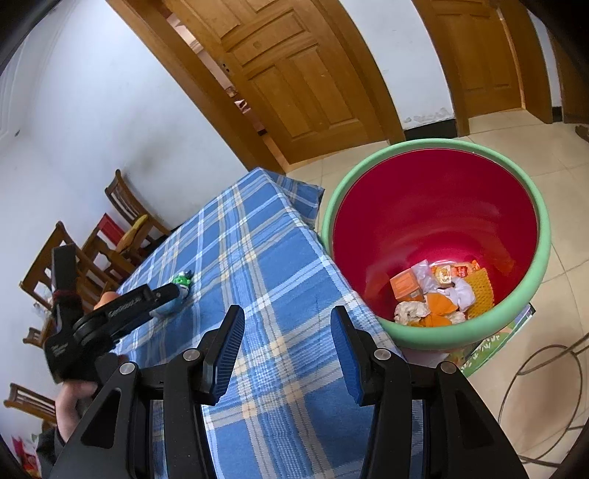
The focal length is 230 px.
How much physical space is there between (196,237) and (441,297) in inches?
16.48

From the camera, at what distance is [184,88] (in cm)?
96.3

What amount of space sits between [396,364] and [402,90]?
4.241 feet

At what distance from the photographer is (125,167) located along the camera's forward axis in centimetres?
142.7

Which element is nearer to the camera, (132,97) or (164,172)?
(132,97)

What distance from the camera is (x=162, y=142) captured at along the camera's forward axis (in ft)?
4.158

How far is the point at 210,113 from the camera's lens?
1098mm

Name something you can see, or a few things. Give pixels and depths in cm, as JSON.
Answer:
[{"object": "bin", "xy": [442, 206], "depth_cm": 28.4}]

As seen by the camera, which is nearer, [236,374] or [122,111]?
[236,374]

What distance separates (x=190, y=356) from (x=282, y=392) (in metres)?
0.087

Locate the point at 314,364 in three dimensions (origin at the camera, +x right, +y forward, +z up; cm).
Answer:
(1.6, 13.6, -7.4)

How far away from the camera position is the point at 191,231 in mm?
401

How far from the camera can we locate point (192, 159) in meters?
1.380

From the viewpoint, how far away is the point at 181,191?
1611 mm

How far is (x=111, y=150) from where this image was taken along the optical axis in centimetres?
128.6

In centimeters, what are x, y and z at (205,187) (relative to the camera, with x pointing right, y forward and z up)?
(-61.9, 156.2, 47.9)

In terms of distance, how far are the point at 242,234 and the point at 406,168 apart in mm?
236
